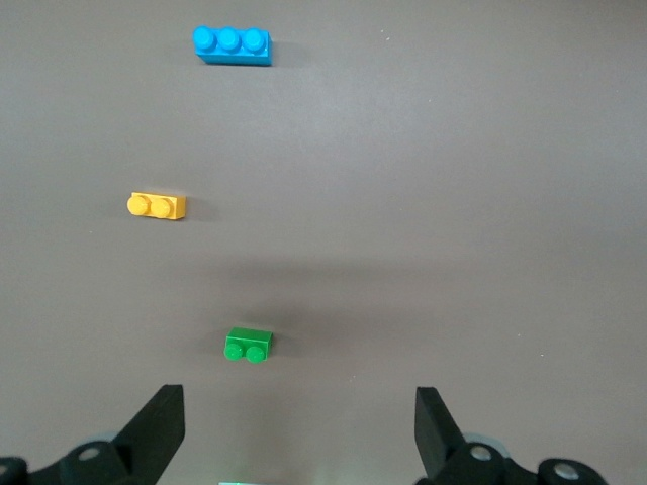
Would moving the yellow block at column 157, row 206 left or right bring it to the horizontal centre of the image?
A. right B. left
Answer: A.
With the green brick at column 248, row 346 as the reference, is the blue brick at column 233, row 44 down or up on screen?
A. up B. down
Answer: A.
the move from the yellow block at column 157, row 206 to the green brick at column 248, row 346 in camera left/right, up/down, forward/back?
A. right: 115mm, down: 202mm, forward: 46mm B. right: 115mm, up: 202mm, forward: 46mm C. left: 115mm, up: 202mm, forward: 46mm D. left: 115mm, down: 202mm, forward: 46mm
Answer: A.
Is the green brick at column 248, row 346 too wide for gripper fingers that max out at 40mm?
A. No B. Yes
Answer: B.
